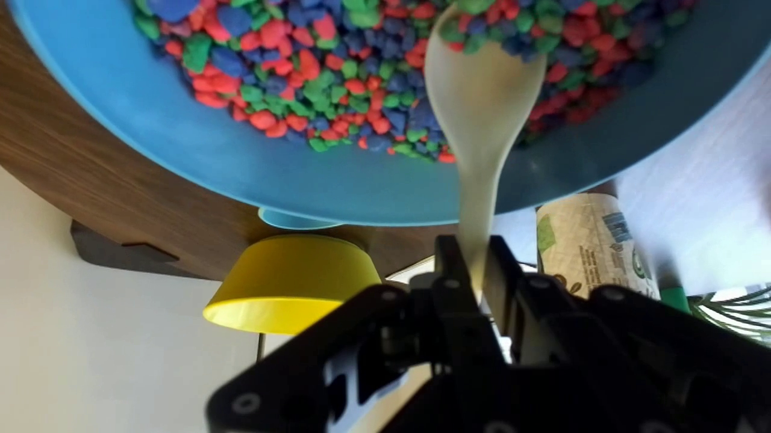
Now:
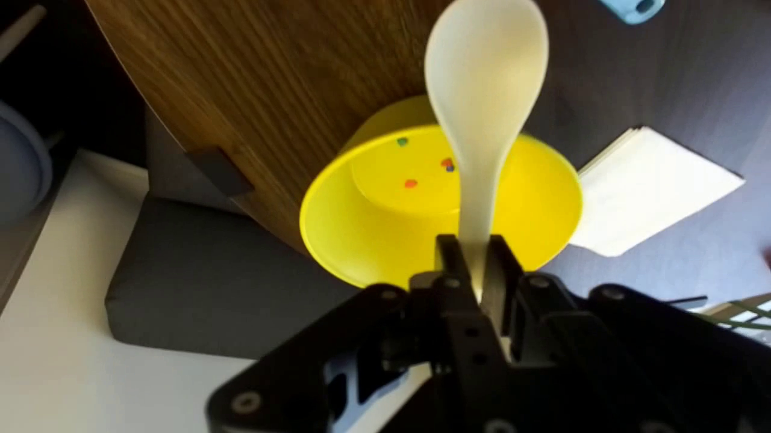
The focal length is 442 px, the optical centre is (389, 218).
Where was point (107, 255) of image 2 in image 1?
hidden
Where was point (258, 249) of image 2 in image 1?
hidden
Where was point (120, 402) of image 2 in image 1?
[93, 315]
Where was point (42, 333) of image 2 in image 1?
[12, 254]
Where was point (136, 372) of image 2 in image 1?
[106, 290]
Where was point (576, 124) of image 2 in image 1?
[409, 245]
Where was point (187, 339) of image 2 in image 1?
[151, 264]
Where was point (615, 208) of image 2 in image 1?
hidden
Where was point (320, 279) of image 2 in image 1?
hidden
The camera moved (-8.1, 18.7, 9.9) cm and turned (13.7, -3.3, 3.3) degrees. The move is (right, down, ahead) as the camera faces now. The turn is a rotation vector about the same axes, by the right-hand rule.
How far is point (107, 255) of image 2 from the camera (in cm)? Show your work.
In image 1: hidden, so can't triangulate
Estimated depth ~ 160.0 cm
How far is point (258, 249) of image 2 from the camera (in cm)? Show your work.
In image 1: hidden, so can't triangulate
Estimated depth ~ 145.5 cm
